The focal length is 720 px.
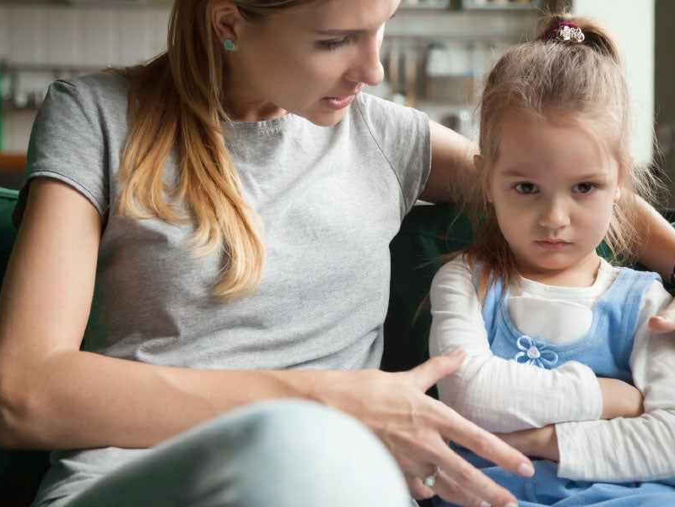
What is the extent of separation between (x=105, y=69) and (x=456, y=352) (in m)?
0.65

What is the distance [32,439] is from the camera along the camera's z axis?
0.78 metres

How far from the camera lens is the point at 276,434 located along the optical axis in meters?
0.45

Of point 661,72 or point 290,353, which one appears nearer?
point 290,353

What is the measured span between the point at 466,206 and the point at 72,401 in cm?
72

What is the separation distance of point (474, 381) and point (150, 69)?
0.64 m

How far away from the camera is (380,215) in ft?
3.63

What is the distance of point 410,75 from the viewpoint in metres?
4.99

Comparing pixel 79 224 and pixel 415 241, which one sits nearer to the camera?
pixel 79 224

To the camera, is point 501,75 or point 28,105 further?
point 28,105

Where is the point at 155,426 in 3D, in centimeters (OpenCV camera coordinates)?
(-20, 19, 78)

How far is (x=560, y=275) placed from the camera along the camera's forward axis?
1.00 m

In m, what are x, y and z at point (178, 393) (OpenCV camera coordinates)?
(-0.17, 0.15, 0.79)

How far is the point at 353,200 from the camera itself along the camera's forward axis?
3.53 ft

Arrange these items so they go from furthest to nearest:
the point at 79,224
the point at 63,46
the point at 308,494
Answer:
the point at 63,46 > the point at 79,224 > the point at 308,494

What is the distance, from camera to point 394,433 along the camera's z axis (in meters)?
0.76

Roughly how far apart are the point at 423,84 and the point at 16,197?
13.4 feet

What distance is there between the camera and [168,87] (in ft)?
3.40

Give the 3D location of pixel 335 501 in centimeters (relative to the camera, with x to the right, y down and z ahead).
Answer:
(0, 16, 45)

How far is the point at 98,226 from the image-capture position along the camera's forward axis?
0.91 m

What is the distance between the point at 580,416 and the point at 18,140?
16.3 ft

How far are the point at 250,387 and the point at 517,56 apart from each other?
24.0 inches

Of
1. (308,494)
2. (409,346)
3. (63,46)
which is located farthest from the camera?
(63,46)
